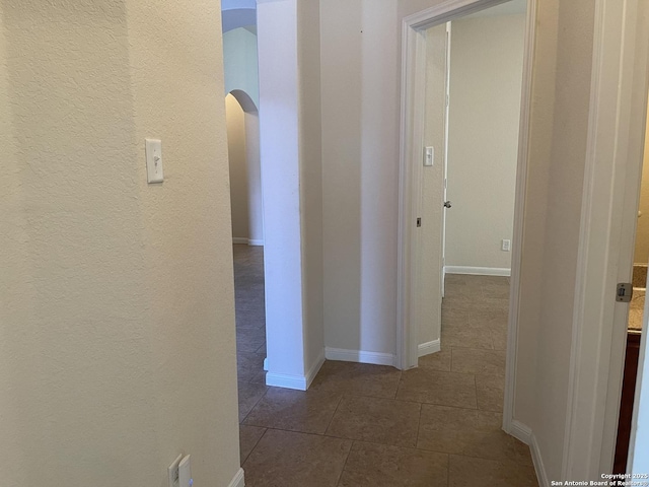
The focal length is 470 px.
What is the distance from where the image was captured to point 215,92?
5.09 ft

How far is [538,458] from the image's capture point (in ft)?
6.39

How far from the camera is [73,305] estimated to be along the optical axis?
3.73 feet

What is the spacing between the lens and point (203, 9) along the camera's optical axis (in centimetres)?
146

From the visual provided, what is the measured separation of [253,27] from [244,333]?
3948 millimetres

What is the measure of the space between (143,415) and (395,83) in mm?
2177

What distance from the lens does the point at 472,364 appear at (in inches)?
119

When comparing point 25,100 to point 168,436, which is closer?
point 25,100

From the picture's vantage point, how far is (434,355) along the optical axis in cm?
317

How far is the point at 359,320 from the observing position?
302 cm

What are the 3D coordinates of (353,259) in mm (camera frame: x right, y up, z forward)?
(182, -99, 2971)

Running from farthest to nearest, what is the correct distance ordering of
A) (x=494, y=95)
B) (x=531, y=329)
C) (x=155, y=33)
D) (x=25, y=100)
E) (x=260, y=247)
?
(x=260, y=247) → (x=494, y=95) → (x=531, y=329) → (x=155, y=33) → (x=25, y=100)

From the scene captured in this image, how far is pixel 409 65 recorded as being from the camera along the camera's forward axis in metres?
2.59

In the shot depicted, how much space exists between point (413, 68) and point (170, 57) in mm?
1652

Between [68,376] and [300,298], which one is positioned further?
[300,298]

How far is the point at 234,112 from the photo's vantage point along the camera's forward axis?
7.28 meters

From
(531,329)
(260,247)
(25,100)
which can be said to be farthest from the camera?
(260,247)

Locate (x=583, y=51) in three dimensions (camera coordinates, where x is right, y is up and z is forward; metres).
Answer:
(0.82, 0.61, 1.49)

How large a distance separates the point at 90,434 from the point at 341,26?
2449 millimetres

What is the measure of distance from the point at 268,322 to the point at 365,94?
1.45 meters

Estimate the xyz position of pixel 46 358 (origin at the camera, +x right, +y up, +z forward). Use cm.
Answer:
(-64, -27, 109)

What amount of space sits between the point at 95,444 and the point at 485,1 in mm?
2290

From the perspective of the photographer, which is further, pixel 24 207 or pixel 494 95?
pixel 494 95
